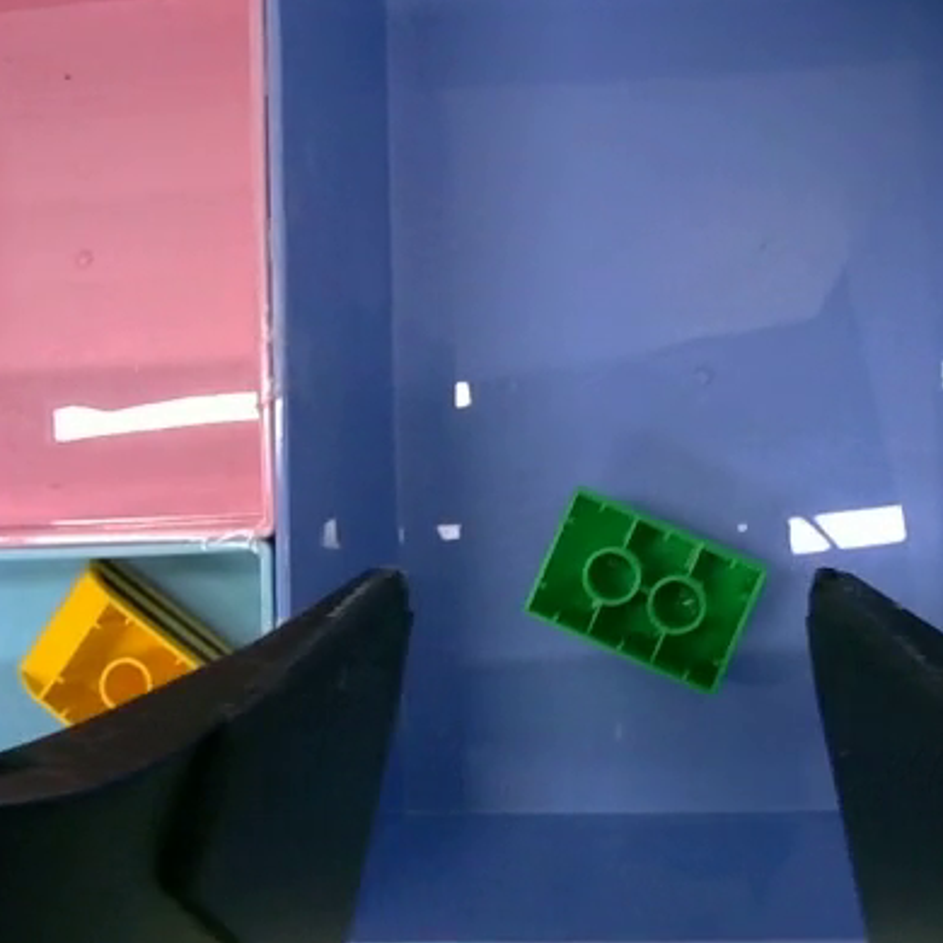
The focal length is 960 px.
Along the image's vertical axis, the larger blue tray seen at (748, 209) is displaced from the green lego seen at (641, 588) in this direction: up.
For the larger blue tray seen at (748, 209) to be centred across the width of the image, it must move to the left.
